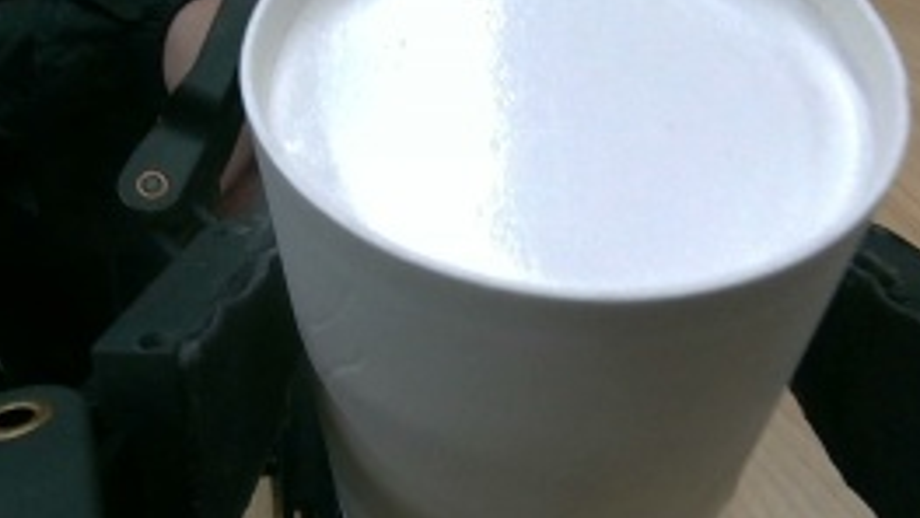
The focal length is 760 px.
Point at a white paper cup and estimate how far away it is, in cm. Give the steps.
Pixel: (575, 85)
Edges: (297, 311), (888, 182)
Span in pixels = sqrt((888 - 297)^2 + (311 - 182)^2) = 605 px
Actual span: about 4.8 cm
Depth = focal length * actual span / span in pixels = 760 * 4.8 / 605 = 6.0 cm
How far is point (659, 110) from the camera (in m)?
0.064
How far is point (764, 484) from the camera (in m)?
0.234
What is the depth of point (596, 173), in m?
0.060
